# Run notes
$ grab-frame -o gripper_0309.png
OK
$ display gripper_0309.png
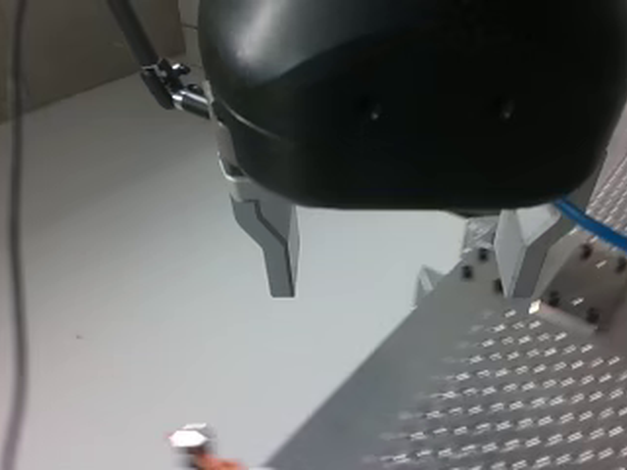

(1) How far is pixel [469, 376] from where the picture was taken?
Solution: 0.40 m.
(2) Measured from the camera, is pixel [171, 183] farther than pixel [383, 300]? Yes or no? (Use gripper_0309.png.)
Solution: Yes.
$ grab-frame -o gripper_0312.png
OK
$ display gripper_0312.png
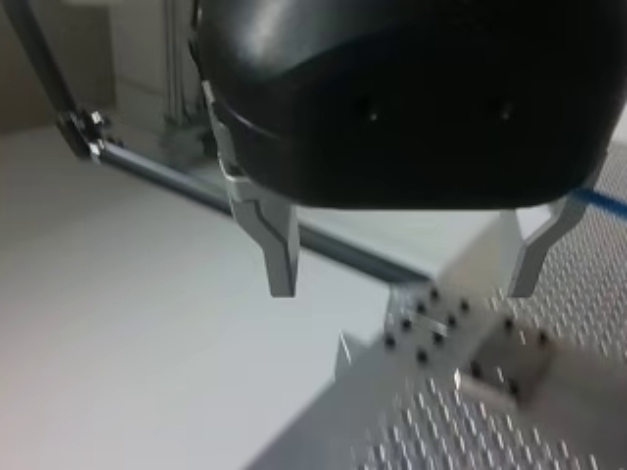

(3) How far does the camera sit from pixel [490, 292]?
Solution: 0.55 m.
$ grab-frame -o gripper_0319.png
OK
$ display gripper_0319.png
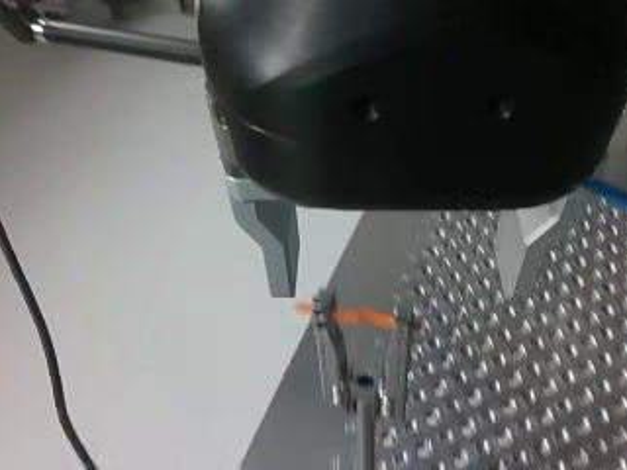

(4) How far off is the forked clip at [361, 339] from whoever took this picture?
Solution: 0.37 m.
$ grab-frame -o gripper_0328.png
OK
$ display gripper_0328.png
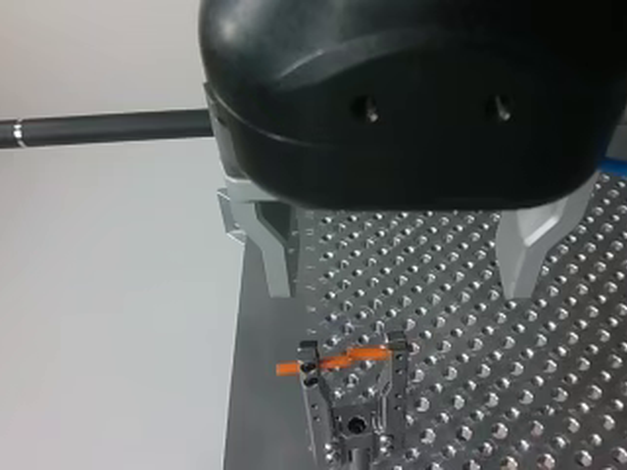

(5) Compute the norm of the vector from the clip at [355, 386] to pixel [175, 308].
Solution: 0.16 m.
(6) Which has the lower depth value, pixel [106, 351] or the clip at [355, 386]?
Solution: The clip at [355, 386].
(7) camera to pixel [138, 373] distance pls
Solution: 0.39 m.
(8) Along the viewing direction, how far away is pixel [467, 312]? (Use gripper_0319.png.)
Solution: 0.38 m.
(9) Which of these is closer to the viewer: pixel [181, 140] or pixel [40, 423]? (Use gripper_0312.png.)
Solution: Pixel [40, 423].
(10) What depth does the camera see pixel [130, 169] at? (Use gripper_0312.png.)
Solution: 0.81 m.
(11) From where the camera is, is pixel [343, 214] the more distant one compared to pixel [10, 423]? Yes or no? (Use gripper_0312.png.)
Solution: Yes.
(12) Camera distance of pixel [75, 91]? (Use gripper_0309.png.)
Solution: 2.54 m.
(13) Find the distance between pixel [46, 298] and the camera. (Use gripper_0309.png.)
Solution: 1.53 m.
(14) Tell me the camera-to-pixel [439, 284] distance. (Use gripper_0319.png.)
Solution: 0.40 m.
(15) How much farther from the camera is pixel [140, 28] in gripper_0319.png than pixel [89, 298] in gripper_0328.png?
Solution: 1.77 m.
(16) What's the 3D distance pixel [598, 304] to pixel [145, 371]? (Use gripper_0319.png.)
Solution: 1.00 m.
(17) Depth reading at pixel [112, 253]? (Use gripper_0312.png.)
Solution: 1.82 m.
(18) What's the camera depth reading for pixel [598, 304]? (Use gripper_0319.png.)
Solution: 0.38 m.
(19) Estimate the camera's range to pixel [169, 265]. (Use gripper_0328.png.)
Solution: 0.48 m.
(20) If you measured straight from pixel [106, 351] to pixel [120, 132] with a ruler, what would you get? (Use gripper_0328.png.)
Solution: 0.31 m.
